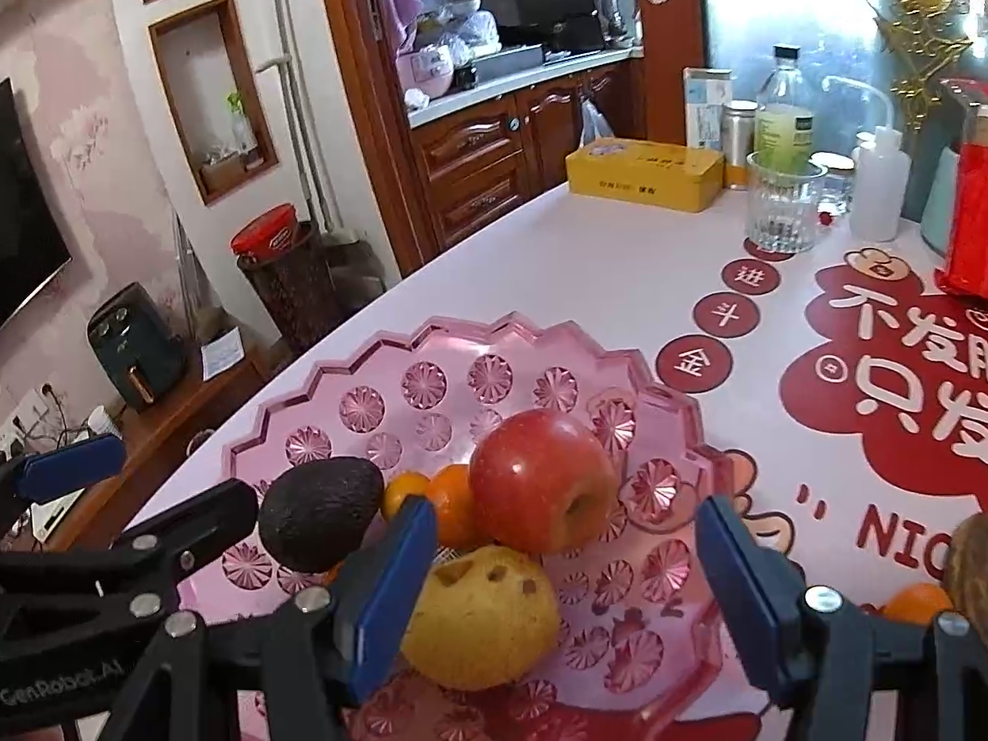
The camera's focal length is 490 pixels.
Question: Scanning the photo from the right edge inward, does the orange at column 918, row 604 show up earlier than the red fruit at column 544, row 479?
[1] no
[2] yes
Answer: [2] yes

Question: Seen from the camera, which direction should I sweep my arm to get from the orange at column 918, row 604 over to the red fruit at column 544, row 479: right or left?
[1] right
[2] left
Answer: [2] left

